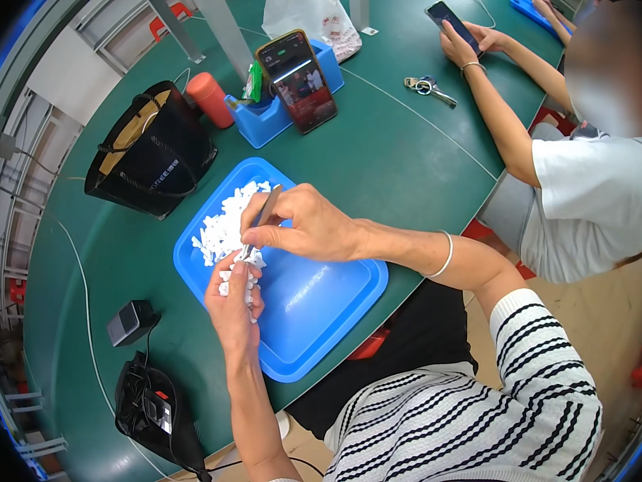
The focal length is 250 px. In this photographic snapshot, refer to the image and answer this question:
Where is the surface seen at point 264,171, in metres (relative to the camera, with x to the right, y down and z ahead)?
(-0.088, -0.107, 0.362)

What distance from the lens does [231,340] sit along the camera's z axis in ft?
0.842

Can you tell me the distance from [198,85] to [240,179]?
17.9 cm

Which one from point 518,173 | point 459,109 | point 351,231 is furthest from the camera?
point 459,109

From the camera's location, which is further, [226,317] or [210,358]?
[210,358]

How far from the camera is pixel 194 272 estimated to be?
1.161ft

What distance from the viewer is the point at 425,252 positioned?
25.9cm

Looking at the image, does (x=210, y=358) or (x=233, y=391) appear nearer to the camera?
(x=233, y=391)

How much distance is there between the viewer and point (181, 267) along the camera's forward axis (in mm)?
353

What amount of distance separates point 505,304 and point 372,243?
0.185 meters

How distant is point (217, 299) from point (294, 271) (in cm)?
11.7

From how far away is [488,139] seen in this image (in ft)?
1.088

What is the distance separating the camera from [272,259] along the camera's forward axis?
354mm

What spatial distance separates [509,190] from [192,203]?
68.9 centimetres

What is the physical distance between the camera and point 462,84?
358 mm

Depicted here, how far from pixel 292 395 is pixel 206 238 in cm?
27.7

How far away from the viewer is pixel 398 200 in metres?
0.346

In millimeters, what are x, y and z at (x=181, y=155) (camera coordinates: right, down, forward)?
(-224, -136, 331)

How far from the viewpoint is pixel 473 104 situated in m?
0.345

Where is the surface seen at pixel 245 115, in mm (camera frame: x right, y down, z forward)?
(-114, -185, 319)

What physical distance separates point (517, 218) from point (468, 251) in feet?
1.161

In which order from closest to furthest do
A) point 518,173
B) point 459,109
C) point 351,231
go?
point 351,231 < point 518,173 < point 459,109

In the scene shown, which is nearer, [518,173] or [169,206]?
[518,173]
